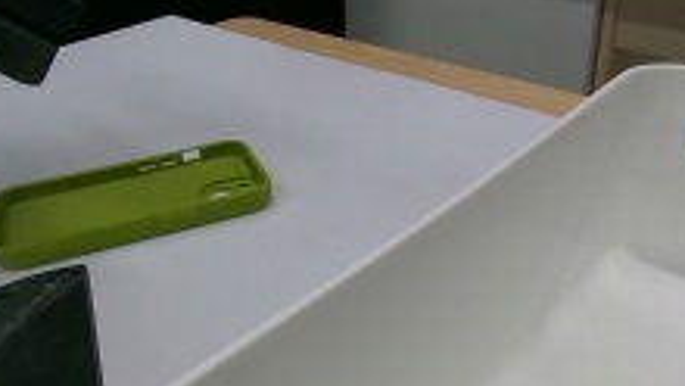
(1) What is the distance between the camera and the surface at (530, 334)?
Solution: It's about 0.269 m away.
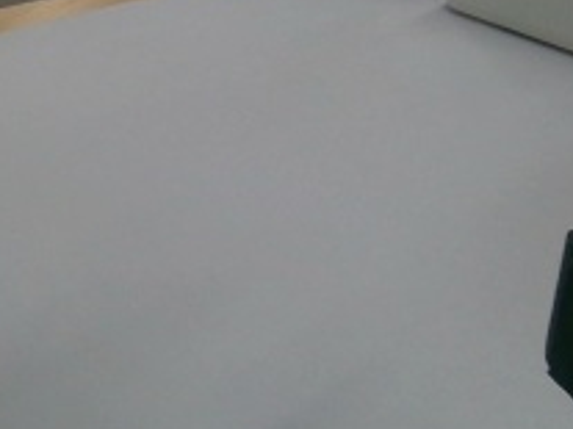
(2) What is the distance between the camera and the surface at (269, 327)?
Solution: It's about 0.205 m away.
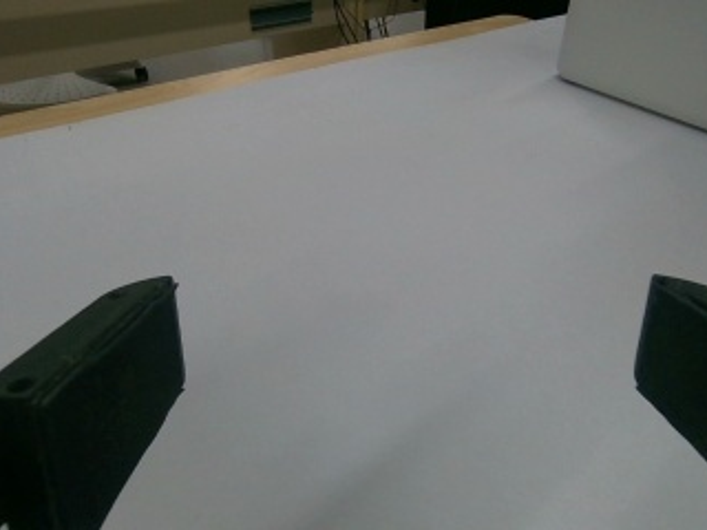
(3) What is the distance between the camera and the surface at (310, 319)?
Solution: It's about 0.206 m away.
